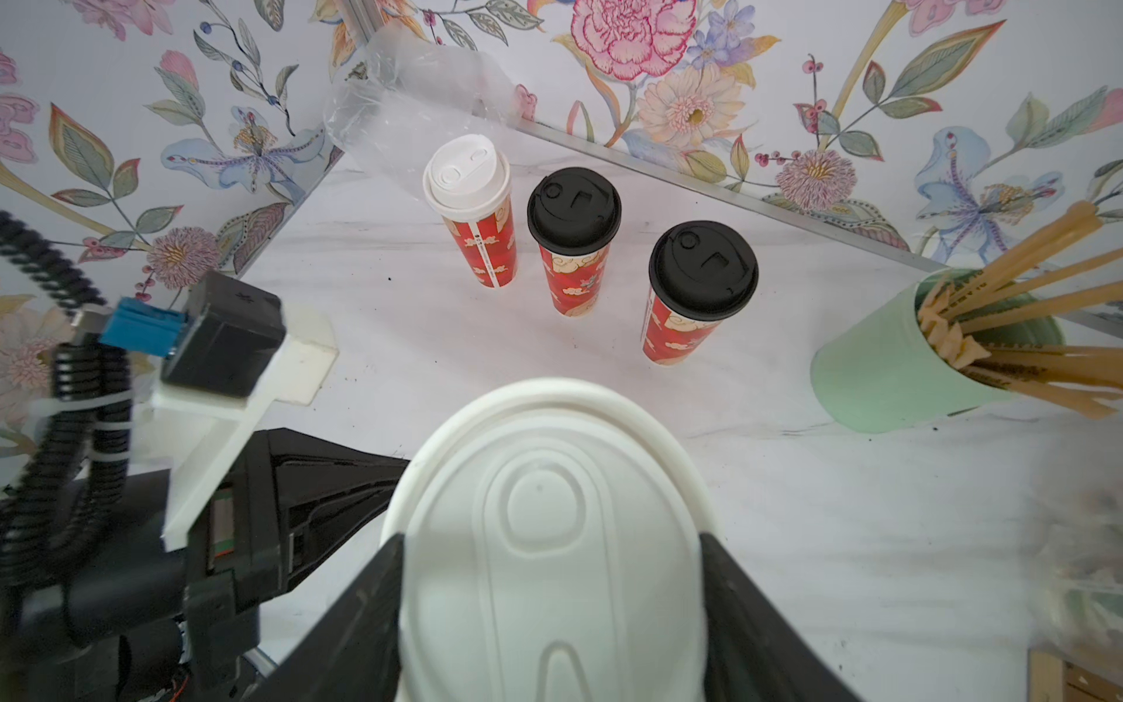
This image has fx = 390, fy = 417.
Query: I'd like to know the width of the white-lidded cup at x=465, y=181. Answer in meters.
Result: Looks like 0.073 meters.
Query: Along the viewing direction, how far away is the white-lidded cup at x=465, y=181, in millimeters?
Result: That's 371 millimeters.
